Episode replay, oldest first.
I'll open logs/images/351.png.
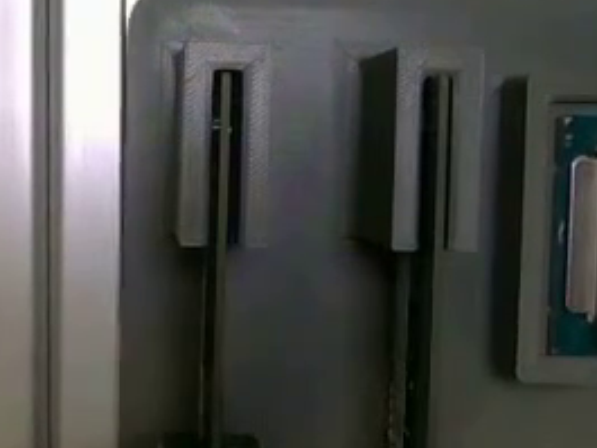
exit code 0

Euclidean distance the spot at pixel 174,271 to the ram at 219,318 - 1.4 centimetres
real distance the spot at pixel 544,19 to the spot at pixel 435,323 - 6.5 centimetres
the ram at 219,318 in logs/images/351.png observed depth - 16.6 centimetres
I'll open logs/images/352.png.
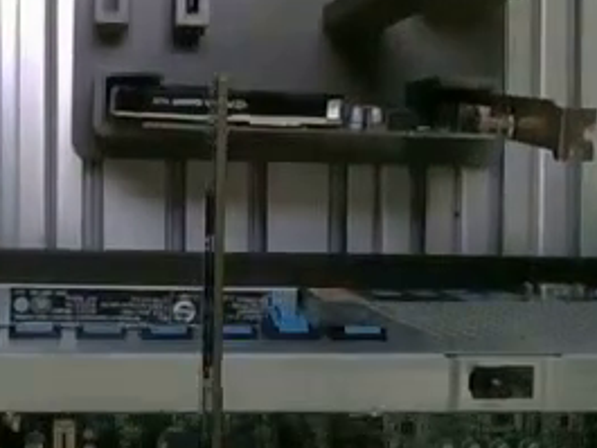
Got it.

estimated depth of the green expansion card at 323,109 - 35.4 centimetres
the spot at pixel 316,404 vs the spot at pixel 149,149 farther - The spot at pixel 149,149
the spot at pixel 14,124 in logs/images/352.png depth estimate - 39.6 centimetres
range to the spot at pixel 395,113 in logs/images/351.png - 15.6 centimetres
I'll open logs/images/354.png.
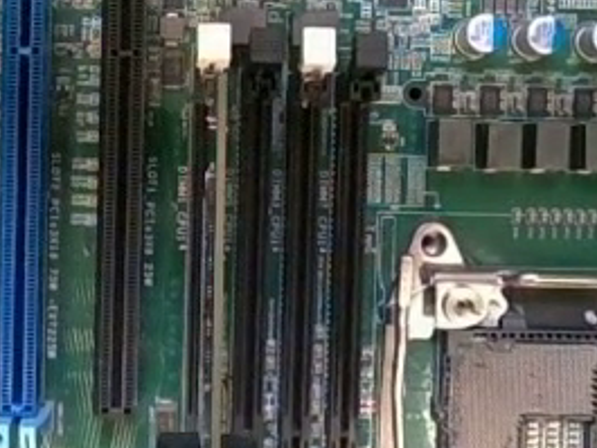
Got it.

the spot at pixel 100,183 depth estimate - 18.0 centimetres
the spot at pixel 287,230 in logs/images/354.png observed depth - 19.1 centimetres
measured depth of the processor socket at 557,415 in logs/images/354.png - 20.5 centimetres
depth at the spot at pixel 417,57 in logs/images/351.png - 15.4 centimetres
